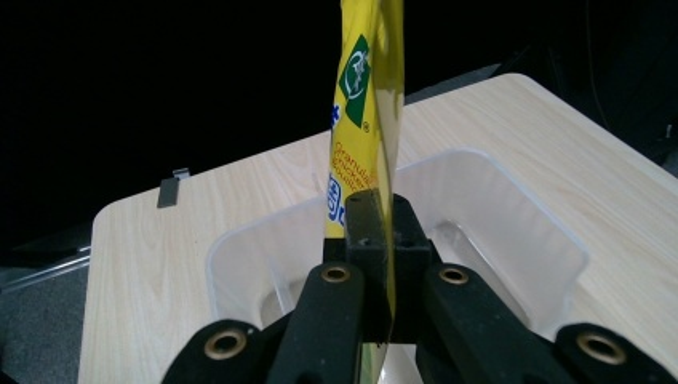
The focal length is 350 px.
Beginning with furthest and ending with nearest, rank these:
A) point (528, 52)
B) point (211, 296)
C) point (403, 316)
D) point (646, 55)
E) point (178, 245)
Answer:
point (528, 52) > point (646, 55) > point (178, 245) > point (211, 296) > point (403, 316)

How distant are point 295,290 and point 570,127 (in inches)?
15.21

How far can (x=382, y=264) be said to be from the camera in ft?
0.257

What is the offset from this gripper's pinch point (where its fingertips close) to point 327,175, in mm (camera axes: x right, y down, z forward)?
(-22, -30, 298)

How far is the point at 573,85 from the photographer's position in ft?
4.020

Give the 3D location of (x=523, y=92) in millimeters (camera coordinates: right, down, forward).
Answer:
(259, -141, 481)

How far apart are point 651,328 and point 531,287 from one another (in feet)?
0.313

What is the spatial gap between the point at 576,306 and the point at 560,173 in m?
0.157

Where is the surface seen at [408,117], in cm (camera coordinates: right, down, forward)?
(9.5, -10.2, 46.6)

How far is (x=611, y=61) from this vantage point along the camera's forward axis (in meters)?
1.110

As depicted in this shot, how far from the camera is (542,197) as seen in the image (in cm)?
36.4

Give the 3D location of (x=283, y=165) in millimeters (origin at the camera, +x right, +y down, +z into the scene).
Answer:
(-66, -34, 426)

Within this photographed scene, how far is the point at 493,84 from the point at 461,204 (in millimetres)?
263

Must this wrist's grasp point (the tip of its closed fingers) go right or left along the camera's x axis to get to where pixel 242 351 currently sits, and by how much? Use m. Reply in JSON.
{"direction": "left", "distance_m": 0.024}

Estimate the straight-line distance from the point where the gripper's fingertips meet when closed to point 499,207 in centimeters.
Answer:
21.6

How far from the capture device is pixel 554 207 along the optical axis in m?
0.355

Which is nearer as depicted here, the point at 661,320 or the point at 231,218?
the point at 661,320

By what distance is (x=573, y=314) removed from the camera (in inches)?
11.23

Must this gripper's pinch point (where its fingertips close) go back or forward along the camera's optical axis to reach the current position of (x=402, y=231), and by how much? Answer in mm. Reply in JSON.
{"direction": "back", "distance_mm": 26}

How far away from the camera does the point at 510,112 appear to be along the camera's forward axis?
17.93 inches

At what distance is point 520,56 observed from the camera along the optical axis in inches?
49.06

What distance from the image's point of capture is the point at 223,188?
1.351 feet

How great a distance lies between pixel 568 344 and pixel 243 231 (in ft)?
0.751

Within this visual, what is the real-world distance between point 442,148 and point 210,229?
0.938 feet

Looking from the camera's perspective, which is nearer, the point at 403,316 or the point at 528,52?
the point at 403,316

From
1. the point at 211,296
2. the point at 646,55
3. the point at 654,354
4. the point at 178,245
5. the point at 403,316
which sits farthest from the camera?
the point at 646,55

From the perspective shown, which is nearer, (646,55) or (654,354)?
(654,354)
